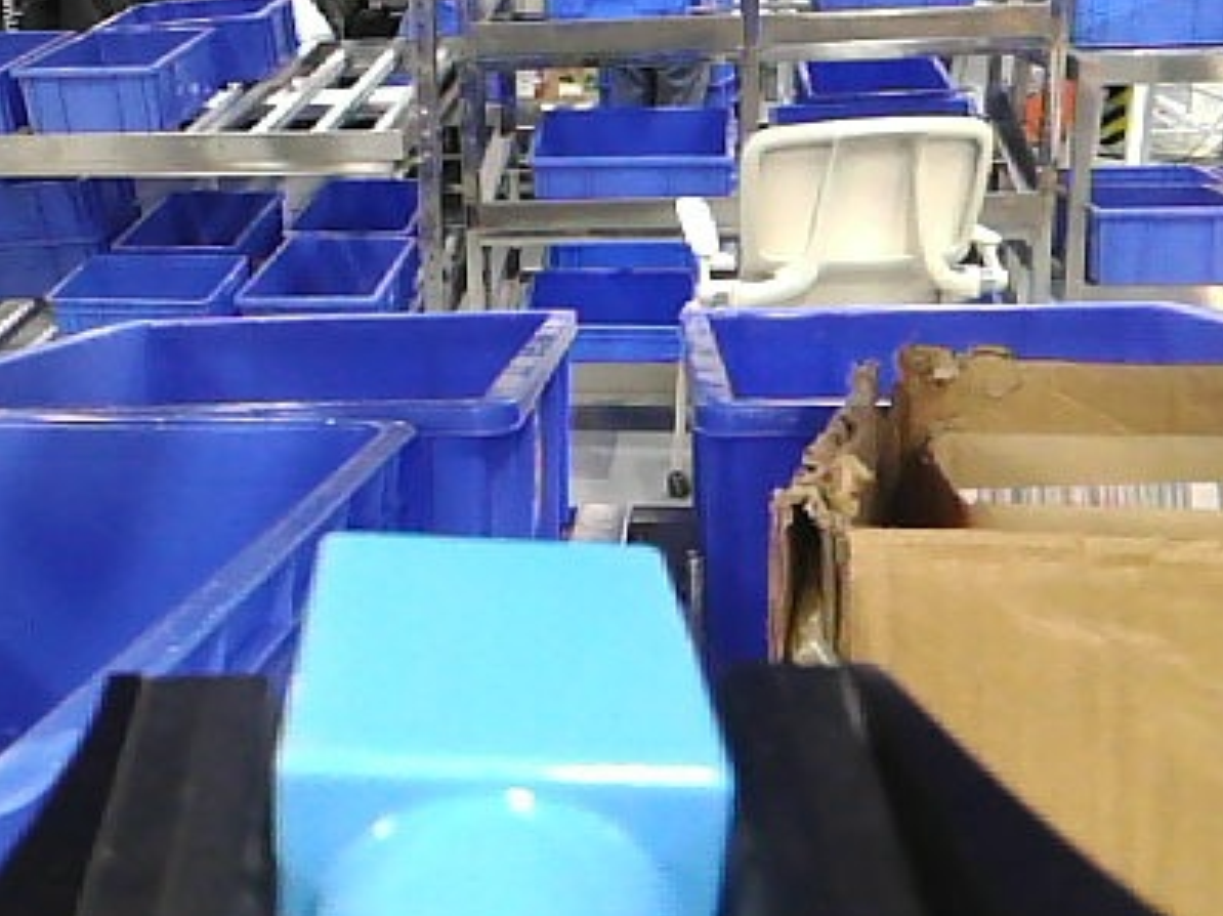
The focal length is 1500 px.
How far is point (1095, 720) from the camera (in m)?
0.341
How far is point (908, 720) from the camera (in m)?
0.107
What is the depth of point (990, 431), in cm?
60.2
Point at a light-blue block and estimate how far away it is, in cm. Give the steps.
Position in the image: (502, 803)
Endpoints: (276, 839), (722, 848)
Size in the image = √((722 - 276)² + (848 - 839)²) = 446 px
Physical size ≈ 2.9 cm
Depth = focal length × physical size / size in the image = 1500 × 2.9 / 446 = 9.8 cm
